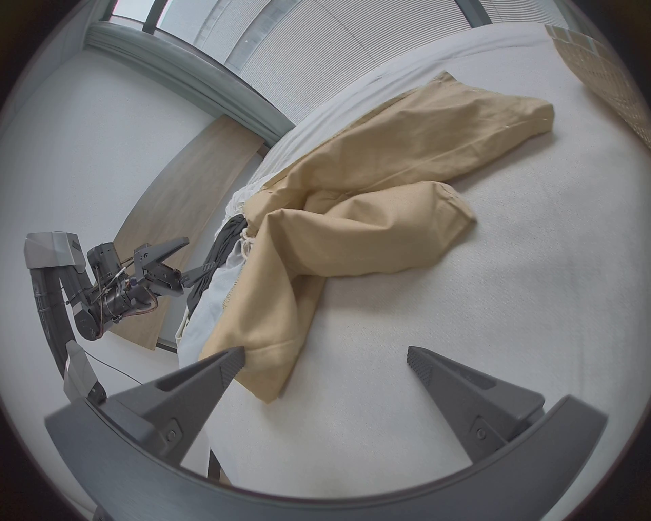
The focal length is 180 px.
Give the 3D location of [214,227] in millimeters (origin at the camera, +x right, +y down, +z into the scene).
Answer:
(-619, -190, 878)

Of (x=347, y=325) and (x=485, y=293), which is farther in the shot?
(x=347, y=325)

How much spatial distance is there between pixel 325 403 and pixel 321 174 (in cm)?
18.0

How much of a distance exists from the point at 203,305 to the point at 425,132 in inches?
19.56

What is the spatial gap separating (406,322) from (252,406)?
0.18 m

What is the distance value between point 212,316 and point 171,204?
2.599 feet

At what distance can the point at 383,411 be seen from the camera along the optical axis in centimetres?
7.9

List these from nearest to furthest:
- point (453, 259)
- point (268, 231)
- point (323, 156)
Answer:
point (453, 259) → point (268, 231) → point (323, 156)

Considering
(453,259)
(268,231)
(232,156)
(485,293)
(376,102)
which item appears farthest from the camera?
(232,156)

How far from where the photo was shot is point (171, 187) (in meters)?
0.71

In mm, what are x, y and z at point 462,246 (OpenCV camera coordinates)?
(84, -9, 90)

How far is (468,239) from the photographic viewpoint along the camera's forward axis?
0.09 m

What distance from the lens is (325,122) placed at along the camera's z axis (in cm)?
44.3

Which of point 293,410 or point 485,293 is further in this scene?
point 293,410

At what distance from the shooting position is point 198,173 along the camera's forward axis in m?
0.82

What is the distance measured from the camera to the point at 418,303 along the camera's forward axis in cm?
9.7

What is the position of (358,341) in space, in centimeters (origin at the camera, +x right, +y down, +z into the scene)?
(2.3, 5.5, 11.3)

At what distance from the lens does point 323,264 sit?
119 millimetres

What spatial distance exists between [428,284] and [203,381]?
0.12 metres

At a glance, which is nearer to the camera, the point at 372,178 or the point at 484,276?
the point at 484,276

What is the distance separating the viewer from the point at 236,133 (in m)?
1.00

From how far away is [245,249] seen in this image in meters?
0.30

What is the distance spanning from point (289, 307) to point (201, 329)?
0.36 metres
